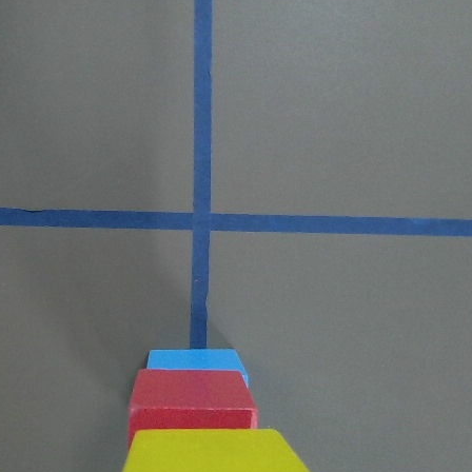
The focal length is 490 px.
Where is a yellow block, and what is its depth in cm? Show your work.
Pixel: (173, 465)
Edge pixels: (125, 465), (303, 465)
Size in pixels = 303 - 125 = 178 px
Real size: about 5.2 cm
Distance = focal length * real size / size in pixels = 490 * 5.2 / 178 = 14.3 cm
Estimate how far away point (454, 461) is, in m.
0.291
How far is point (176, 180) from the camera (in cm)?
27.7
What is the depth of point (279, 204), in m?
0.280
